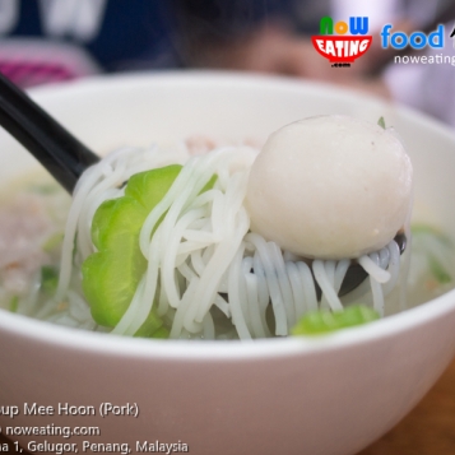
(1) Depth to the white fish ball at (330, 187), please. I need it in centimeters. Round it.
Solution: Approx. 19 centimeters.
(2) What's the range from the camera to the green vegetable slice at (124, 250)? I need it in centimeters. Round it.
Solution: Approx. 21 centimeters.
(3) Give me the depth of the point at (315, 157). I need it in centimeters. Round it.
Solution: Approx. 20 centimeters.
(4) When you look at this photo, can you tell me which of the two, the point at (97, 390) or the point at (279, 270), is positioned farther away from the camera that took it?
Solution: The point at (279, 270).
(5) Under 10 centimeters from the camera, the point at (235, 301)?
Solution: Nope.
